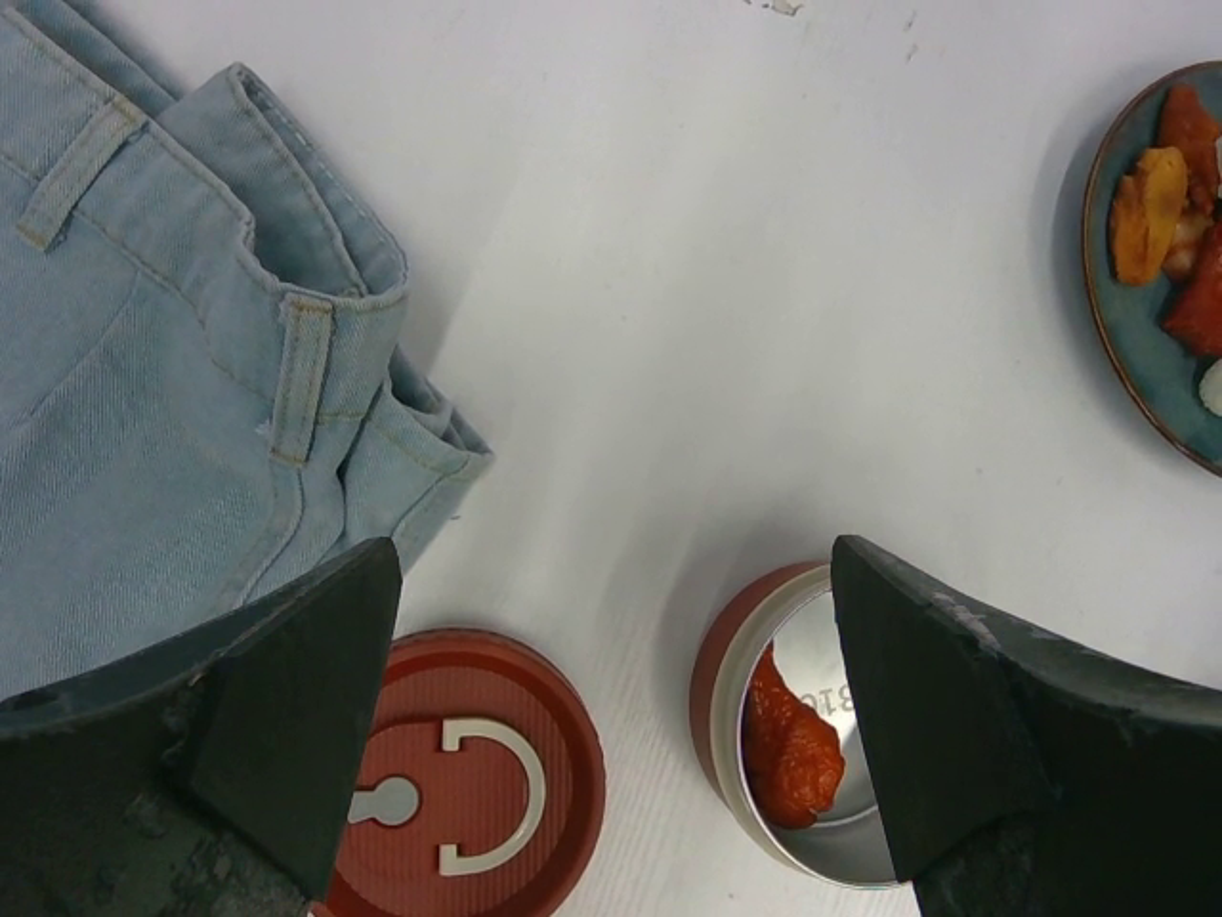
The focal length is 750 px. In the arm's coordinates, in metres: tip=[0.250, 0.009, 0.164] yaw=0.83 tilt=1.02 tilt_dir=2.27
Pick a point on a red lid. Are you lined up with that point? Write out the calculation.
Red lid: pixel (482, 784)
Spot straight below the gripper: (537, 554)
Error right in the picture ≈ -0.021 m
Error up in the picture ≈ -0.083 m
Picture right, in the arm's axes = (cos(yaw), sin(yaw)) = (cos(0.83), sin(0.83)) = (0.675, 0.738)
Picture up, in the arm's axes = (-sin(yaw), cos(yaw)) = (-0.738, 0.675)
Move = error right × picture right + error up × picture up = -0.021 × (0.675, 0.738) + (-0.083) × (-0.738, 0.675) = (0.047, -0.072) m
New position = tip + move = (0.250, 0.009) + (0.047, -0.072) = (0.297, -0.063) m
Distance to move = √(0.047² + (-0.072)²) = 0.086 m
Lined up (within 0.02 m)? 0.086 ≥ 0.02, so no
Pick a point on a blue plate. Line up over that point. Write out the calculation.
Blue plate: pixel (1159, 373)
Spot straight below the gripper: (537, 554)
Error right in the picture ≈ 0.290 m
Error up in the picture ≈ 0.081 m
Picture right, in the arm's axes = (cos(yaw), sin(yaw)) = (cos(0.83), sin(0.83)) = (0.675, 0.738)
Picture up, in the arm's axes = (-sin(yaw), cos(yaw)) = (-0.738, 0.675)
Move = error right × picture right + error up × picture up = 0.290 × (0.675, 0.738) + 0.081 × (-0.738, 0.675) = (0.136, 0.269) m
New position = tip + move = (0.250, 0.009) + (0.136, 0.269) = (0.386, 0.278) m
Distance to move = √(0.136² + 0.269²) = 0.301 m
Lined up before moving (within 0.02 m)? 0.301 ≥ 0.02, so no
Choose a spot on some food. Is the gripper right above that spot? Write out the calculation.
Food: pixel (1148, 205)
Spot straight below the gripper: (537, 554)
Error right in the picture ≈ 0.274 m
Error up in the picture ≈ 0.156 m
Picture right, in the arm's axes = (cos(yaw), sin(yaw)) = (cos(0.83), sin(0.83)) = (0.675, 0.738)
Picture up, in the arm's axes = (-sin(yaw), cos(yaw)) = (-0.738, 0.675)
Move = error right × picture right + error up × picture up = 0.274 × (0.675, 0.738) + 0.156 × (-0.738, 0.675) = (0.070, 0.308) m
New position = tip + move = (0.250, 0.009) + (0.070, 0.308) = (0.320, 0.317) m
Distance to move = √(0.070² + 0.308²) = 0.316 m
Lined up (within 0.02 m)? 0.316 ≥ 0.02, so no
